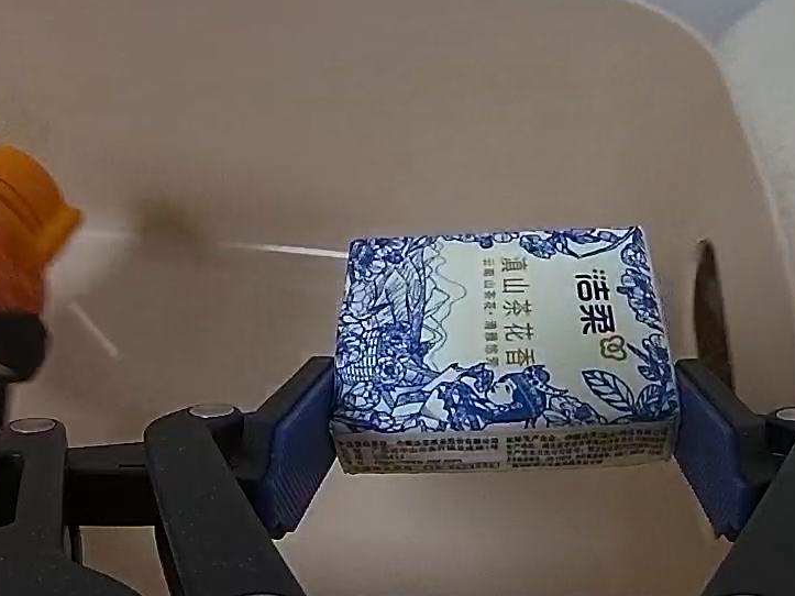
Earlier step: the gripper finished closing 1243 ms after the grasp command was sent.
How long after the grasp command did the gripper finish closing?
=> The gripper finished closing 1243 ms after the grasp command.
More than 7.9 centimetres wide: is that true of the blue-and-white tissue pack at <507, 348>? True or false?
=> false
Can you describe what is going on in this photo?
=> A gripper with black arms and dark blue pads is holding a small packet with floral drawings and Chinese writing on it. Below it is a plain tan or beige surface with rounded edges. A blurry orange object is at the left edge, and a thin dark object is near the right pad.
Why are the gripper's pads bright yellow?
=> They aren't yellow; the gripper's pads are dark blue.
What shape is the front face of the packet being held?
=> Roughly rectangular
